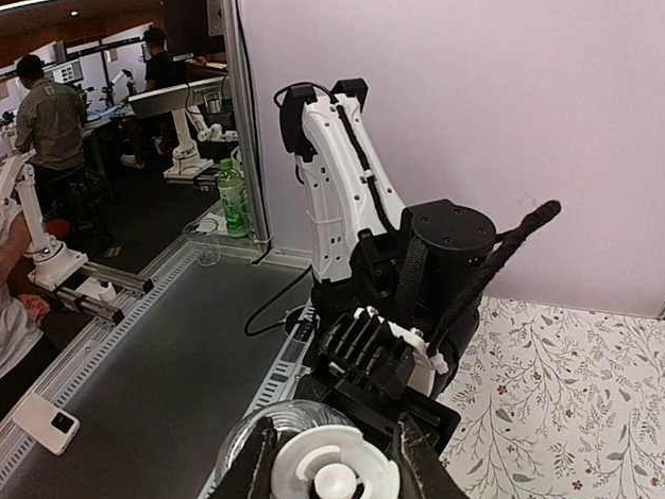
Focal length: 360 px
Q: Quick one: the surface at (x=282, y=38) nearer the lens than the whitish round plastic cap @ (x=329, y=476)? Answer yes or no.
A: No.
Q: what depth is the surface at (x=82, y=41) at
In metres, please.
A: 3.298 metres.
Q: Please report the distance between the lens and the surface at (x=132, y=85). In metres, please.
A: 3.355 metres.
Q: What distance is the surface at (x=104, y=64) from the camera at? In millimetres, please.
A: 3027 millimetres.
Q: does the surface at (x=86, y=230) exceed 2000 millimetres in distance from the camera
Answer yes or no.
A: Yes.
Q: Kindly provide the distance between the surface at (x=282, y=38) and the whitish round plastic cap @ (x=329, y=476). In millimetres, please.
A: 701 millimetres.
